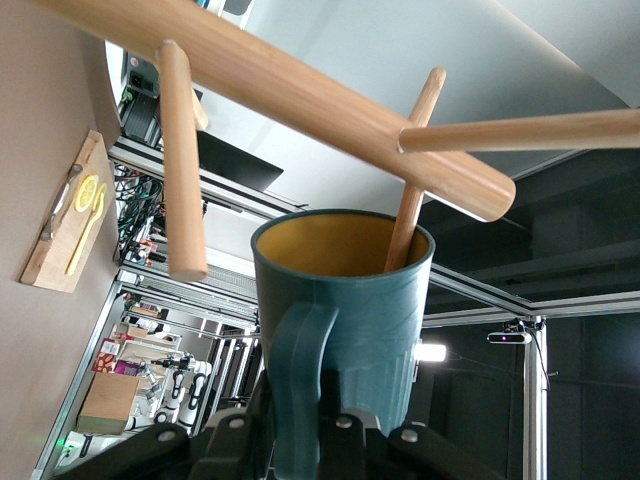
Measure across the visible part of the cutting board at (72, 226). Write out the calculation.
Real span ~ 23.5 cm
Endpoints: (45, 287), (106, 154)
Apparent span = sqrt((106 - 45)**2 + (287 - 154)**2) = 146 px
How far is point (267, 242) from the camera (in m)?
0.169
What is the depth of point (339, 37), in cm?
258.2
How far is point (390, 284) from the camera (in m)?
0.130
